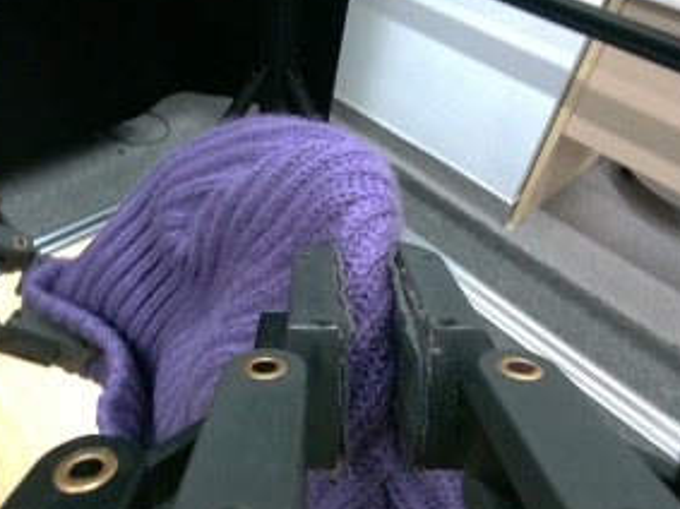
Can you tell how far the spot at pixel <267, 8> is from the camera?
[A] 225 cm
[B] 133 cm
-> [B] 133 cm
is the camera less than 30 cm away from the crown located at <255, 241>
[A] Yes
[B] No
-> [A] Yes
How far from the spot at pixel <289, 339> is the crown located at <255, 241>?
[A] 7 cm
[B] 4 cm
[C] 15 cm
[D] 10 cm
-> [A] 7 cm
